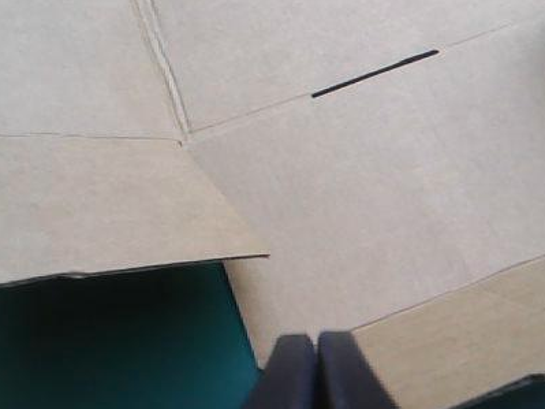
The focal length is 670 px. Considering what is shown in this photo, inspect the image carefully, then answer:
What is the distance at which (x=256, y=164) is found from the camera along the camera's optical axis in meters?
0.29

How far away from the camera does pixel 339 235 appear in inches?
10.47

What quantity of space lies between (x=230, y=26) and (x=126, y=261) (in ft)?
0.53

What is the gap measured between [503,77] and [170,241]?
0.544ft

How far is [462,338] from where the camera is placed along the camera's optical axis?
0.673ft

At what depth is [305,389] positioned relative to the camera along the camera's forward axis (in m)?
0.10

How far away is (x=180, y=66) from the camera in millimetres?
317

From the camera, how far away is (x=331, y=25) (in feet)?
1.04

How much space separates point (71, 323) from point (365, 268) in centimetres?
11.4

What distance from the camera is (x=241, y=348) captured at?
24.8 centimetres

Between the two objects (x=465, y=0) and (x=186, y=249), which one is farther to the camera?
(x=465, y=0)

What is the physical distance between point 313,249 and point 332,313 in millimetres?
27

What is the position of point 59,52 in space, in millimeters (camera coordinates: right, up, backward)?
(-99, 71, -324)

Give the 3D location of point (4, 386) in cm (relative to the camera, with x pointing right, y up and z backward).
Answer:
(-9.7, -6.6, -25.4)

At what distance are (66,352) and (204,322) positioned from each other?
0.05m

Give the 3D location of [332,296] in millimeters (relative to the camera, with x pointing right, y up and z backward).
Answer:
(23, -35, -255)

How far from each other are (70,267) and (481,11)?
0.723 feet

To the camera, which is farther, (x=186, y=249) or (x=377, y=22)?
(x=377, y=22)

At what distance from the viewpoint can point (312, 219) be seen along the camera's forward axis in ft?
0.89

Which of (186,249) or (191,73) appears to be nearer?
(186,249)

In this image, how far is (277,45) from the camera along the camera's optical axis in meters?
0.32
